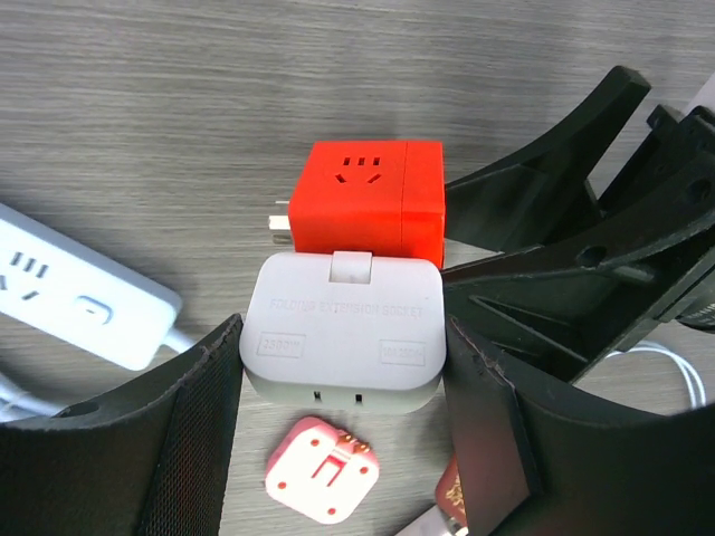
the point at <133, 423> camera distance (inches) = 2.6
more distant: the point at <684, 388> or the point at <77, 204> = point at <684, 388>
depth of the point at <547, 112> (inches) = 11.0
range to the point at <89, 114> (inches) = 9.2
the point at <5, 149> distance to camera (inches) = 9.1
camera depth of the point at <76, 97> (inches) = 9.1
